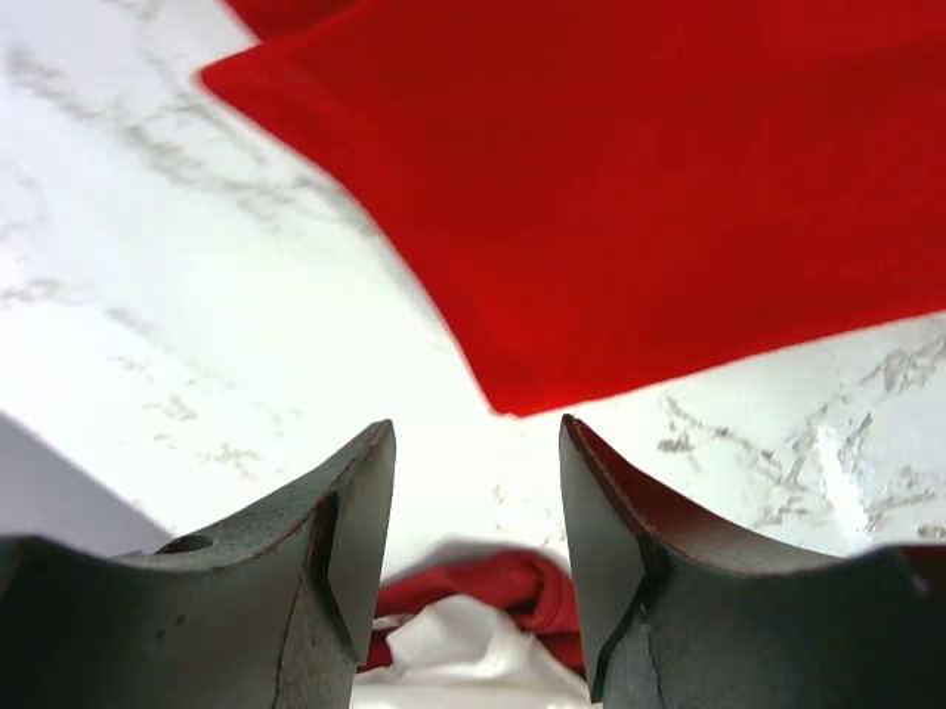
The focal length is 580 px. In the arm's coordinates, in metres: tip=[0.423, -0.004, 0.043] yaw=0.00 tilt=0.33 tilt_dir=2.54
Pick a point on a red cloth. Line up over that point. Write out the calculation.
Red cloth: pixel (631, 192)
Going straight down, the gripper lands at: (499, 366)
Offset right in the picture ≈ 0.029 m
Offset up in the picture ≈ 0.055 m
Picture right, in the arm's axes = (cos(yaw), sin(yaw)) = (cos(0.00), sin(0.00)) = (1.000, 0.000)
Picture up, in the arm's axes = (-sin(yaw), cos(yaw)) = (0.000, 1.000)
Move = offset right × picture right + offset up × picture up = 0.029 × (1.000, 0.000) + 0.055 × (0.000, 1.000) = (0.029, 0.055) m
Target = tip + move = (0.423, -0.004) + (0.029, 0.055) = (0.452, 0.051) m
Distance to move = √(0.029² + 0.055²) = 0.062 m
Lined up to begin with (within 0.02 m)? 0.062 ≥ 0.02, so no
